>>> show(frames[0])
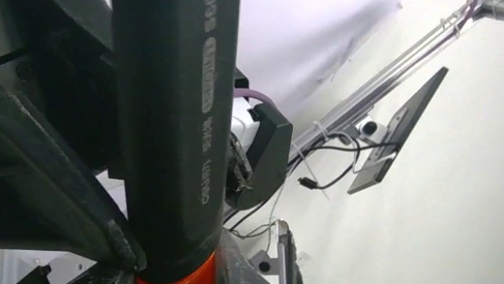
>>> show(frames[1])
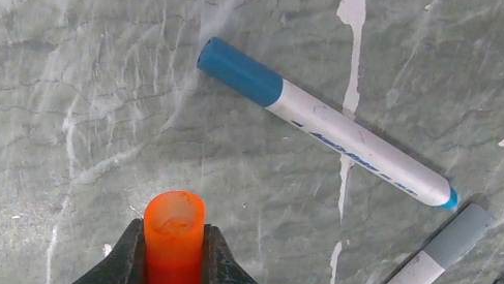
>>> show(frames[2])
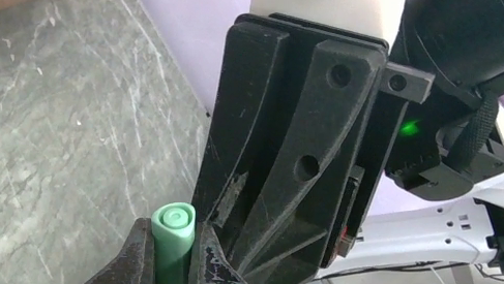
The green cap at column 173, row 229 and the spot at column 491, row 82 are 194 mm apart.
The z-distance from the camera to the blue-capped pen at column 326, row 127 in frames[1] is 169 mm.
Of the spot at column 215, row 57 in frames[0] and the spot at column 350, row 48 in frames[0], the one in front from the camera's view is the spot at column 215, row 57 in frames[0].
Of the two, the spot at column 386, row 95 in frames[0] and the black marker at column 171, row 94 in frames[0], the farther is the spot at column 386, row 95 in frames[0].
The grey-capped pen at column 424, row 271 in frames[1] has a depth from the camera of 205 mm.
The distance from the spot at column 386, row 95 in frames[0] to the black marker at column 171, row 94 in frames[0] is 868 mm.
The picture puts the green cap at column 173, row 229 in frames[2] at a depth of 118 mm.
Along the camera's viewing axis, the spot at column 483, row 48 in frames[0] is 1224 mm out.
